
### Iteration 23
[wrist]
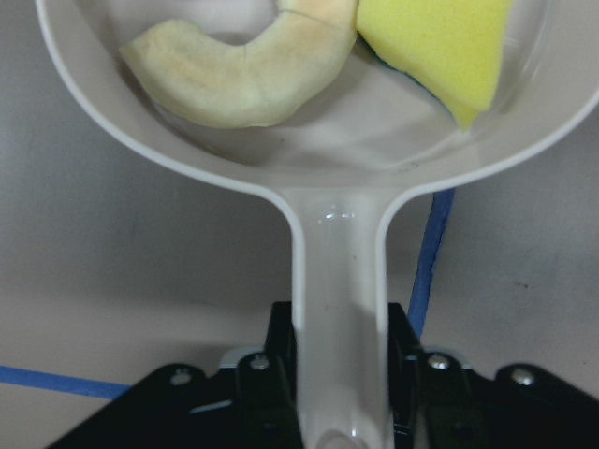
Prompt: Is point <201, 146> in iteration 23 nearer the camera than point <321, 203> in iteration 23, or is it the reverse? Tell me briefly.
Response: Point <321, 203> in iteration 23 sits closer.

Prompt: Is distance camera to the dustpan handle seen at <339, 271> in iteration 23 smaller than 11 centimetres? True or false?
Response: false


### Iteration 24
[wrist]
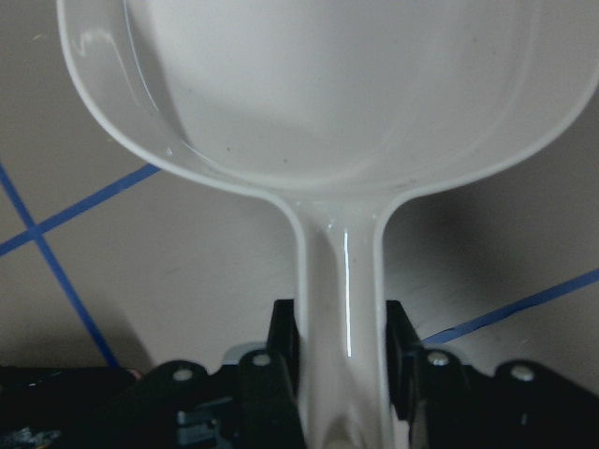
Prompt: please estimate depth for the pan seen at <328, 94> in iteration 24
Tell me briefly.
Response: About 21.6 centimetres from the camera.

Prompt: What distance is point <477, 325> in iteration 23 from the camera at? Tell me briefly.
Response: Roughly 23.9 centimetres from the viewpoint.

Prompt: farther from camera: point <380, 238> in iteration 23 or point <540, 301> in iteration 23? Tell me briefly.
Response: Looks like point <540, 301> in iteration 23.

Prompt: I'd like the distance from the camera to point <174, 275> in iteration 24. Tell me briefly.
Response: I'd estimate 37.9 centimetres.

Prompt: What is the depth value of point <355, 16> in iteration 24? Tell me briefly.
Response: About 21.1 centimetres.

